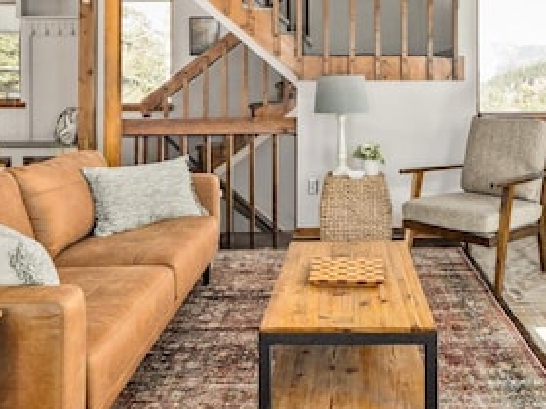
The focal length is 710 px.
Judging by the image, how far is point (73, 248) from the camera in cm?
366

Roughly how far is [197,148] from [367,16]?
2.30 metres

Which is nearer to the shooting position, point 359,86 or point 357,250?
point 357,250

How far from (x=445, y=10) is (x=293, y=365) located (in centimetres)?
429

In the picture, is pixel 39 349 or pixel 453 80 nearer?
pixel 39 349

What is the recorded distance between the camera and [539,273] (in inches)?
178

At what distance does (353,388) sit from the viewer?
9.24 ft

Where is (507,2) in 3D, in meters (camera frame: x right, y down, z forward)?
(1.95, -1.67, 5.56)

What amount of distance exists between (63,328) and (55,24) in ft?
21.3

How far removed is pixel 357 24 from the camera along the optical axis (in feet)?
24.4

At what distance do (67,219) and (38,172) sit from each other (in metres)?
0.27

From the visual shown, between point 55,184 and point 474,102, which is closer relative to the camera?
point 55,184

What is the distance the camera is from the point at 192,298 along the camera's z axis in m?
4.16

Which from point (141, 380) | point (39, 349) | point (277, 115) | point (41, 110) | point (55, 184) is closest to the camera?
point (39, 349)

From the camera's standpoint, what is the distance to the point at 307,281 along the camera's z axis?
3099 millimetres

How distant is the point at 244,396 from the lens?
292 centimetres

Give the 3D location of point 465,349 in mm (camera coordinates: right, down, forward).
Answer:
(893, 669, 3274)

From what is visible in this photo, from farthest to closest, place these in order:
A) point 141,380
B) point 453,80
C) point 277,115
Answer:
point 277,115 > point 453,80 > point 141,380

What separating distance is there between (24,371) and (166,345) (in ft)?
4.68

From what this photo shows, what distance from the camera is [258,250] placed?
17.5 feet

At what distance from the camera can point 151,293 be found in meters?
2.96

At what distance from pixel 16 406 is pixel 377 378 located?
138cm

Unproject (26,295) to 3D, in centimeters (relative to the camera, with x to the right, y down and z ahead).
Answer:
(-69, 25, 214)
